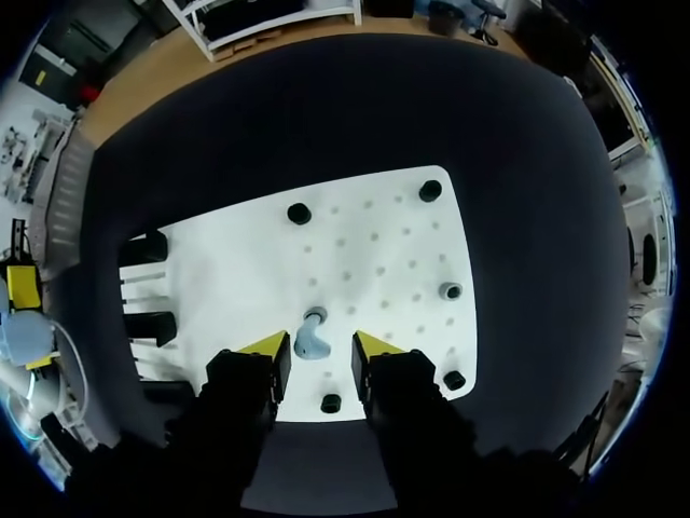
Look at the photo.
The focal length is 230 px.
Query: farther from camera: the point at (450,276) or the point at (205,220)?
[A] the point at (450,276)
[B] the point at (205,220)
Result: [B]
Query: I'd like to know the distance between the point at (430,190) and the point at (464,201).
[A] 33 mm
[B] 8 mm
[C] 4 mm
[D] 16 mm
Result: [A]
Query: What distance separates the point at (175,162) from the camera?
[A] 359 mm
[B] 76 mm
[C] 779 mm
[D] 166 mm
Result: [D]
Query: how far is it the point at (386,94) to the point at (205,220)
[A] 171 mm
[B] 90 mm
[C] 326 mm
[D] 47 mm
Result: [A]
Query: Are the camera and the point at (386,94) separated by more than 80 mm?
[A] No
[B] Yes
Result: [B]
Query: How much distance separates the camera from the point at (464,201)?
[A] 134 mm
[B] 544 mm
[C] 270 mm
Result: [A]
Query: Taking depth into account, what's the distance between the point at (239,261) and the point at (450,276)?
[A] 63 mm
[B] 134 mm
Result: [B]
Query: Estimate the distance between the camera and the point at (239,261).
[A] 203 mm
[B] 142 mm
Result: [B]
